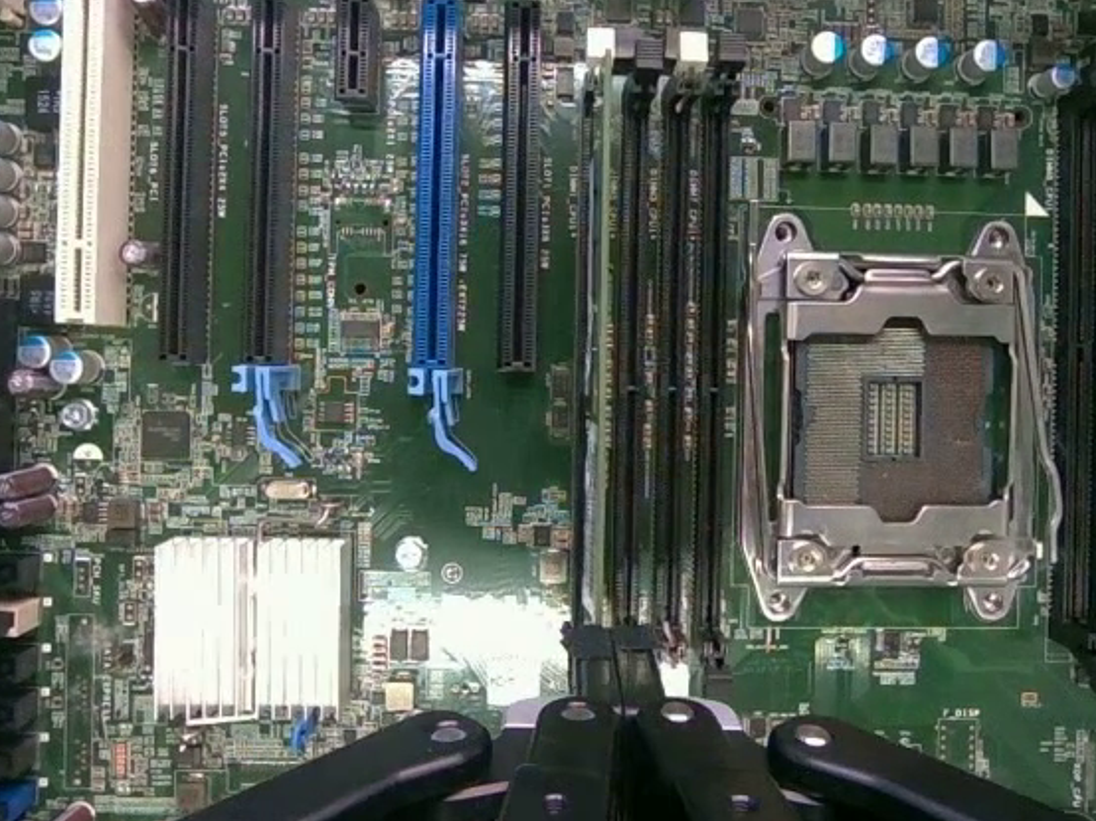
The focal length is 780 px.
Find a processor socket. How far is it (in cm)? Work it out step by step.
Position in the image: (897, 456)
Endpoints: (899, 256), (899, 584)
Size in the image = 584 - 256 = 328 px
True size ≈ 8.4 cm
Depth = focal length · true size / size in the image = 780 · 8.4 / 328 = 20.0 cm
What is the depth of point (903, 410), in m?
0.20
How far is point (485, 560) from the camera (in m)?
0.20
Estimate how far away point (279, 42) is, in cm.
19.2
